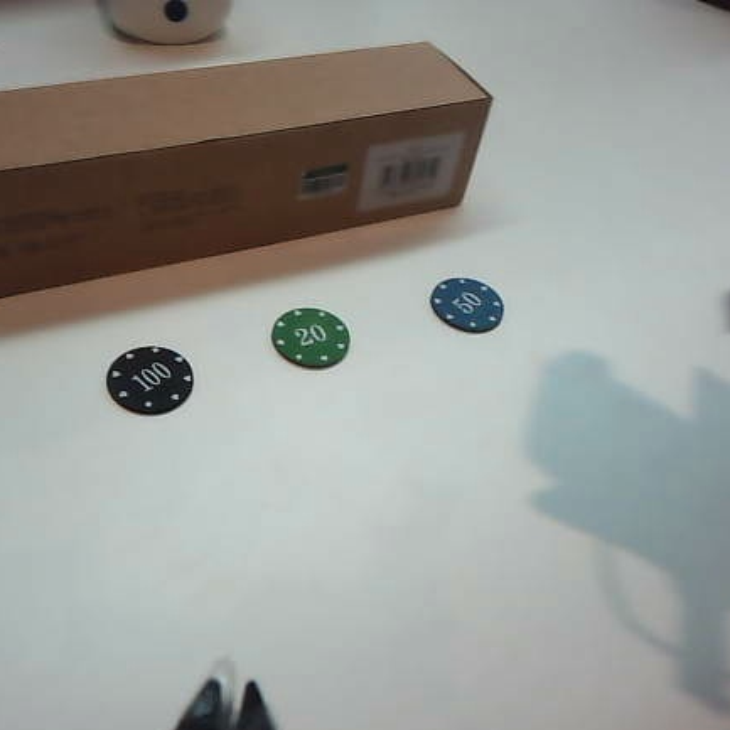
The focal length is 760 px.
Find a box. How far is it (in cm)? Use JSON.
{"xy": [64, 184], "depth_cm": 33.8}
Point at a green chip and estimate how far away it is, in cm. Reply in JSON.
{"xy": [309, 336], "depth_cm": 37.2}
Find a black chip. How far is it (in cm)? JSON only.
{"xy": [150, 380], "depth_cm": 34.5}
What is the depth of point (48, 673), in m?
0.262
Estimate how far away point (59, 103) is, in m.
0.358
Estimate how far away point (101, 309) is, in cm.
37.0
